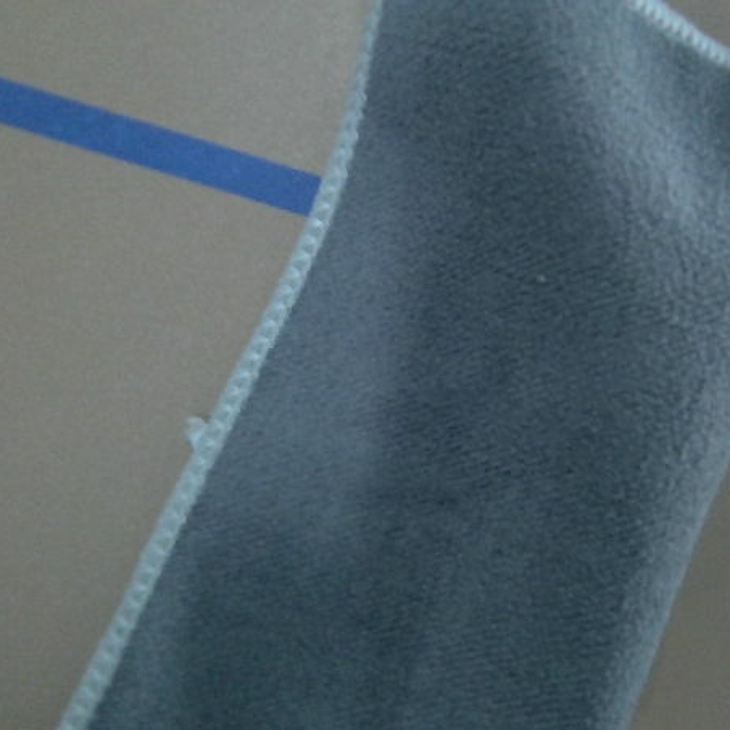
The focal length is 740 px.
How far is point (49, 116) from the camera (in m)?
0.17
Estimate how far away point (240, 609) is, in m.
0.16
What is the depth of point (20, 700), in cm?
15.7
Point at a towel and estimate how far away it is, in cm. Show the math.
Location: (418, 555)
Edge pixels: (250, 343), (695, 540)
Size in the image = sqrt((695 - 250)^2 + (540 - 343)^2) = 487 px
Real size ≈ 10.7 cm
Distance = focal length * real size / size in the image = 740 * 10.7 / 487 = 16.3 cm
